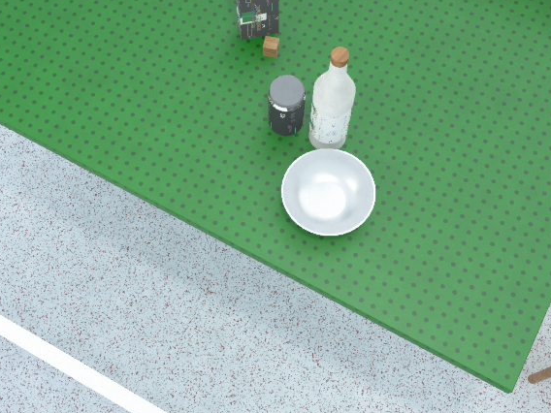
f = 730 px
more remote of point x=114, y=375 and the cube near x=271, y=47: point x=114, y=375
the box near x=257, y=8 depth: 1.49 metres
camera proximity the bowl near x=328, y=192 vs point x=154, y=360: the bowl near x=328, y=192
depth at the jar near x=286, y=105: 1.38 metres
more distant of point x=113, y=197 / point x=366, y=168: point x=113, y=197
